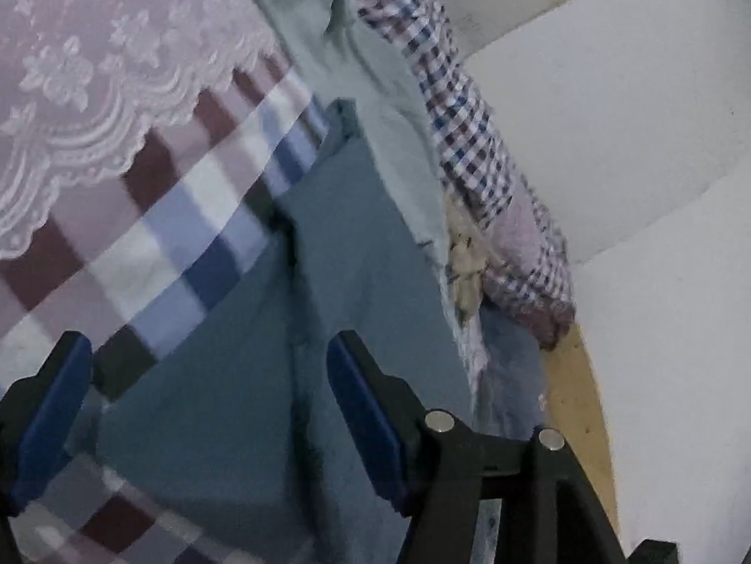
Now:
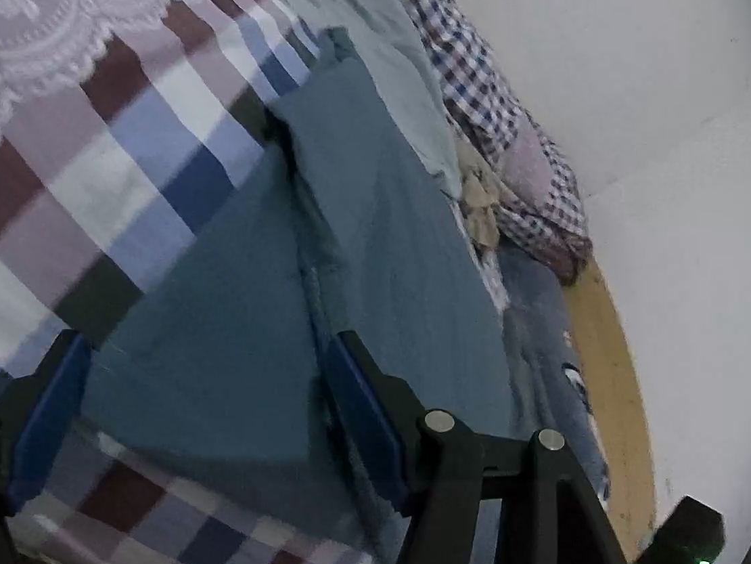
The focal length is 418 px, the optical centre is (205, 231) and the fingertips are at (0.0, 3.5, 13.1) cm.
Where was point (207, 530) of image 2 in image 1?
[185, 557]
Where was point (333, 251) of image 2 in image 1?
[318, 332]
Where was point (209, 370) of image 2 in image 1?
[204, 425]
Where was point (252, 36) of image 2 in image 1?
[270, 123]
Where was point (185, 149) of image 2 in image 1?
[203, 238]
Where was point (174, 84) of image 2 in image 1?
[200, 177]
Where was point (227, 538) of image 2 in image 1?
out of view
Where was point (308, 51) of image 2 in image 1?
[317, 133]
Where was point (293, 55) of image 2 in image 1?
[303, 138]
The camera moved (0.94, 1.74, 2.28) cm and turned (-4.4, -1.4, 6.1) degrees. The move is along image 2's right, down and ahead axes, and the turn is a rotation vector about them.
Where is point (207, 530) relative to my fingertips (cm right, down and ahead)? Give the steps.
In image 1: (185, 557)
Lens distortion: too large to triangulate
Depth by eye ≈ 13.8 cm
Right of the camera ≈ 0.1 cm
Down from the camera ≈ 12.2 cm
From the fingertips = (right, down, depth) - fingertips = (0.1, 12.2, 13.8) - (0.0, 3.5, 13.1) = (0.1, 8.7, 0.7) cm
Between the fingers? no
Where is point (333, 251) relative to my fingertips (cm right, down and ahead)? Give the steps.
In image 1: (318, 332)
Lens distortion: too large to triangulate
Depth by eye ≈ 15.7 cm
Right of the camera ≈ 5.0 cm
Down from the camera ≈ 0.8 cm
From the fingertips = (right, down, depth) - fingertips = (5.0, 0.8, 15.7) - (0.0, 3.5, 13.1) = (5.0, -2.7, 2.6) cm
Between the fingers? no
